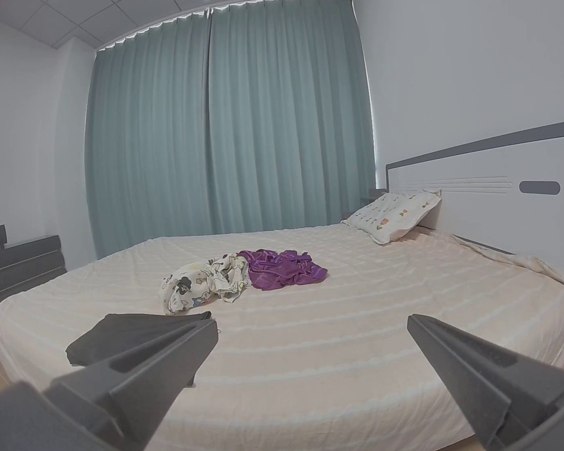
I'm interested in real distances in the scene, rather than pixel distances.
Q: Compute the norm of the vector from the spot at pixel (134, 150) to the spot at pixel (400, 179).
A: About 2.57 m, straight-line.
Q: Is the spot at pixel (305, 346) more remote from the camera than the spot at pixel (203, 247)? (yes/no)
A: No.
Q: Along the viewing direction, how far away is the spot at pixel (346, 331)?
A: Estimated at 0.40 m.
Q: quick q: the spot at pixel (400, 179) under 3.3 m from the cam? (yes/no)
A: Yes.
Q: Can you measure the spot at pixel (240, 112) to the spot at pixel (305, 346)?
A: Looks like 2.02 m.
Q: Give me the range from the camera to the spot at pixel (366, 194).
A: Maybe 1.93 m.
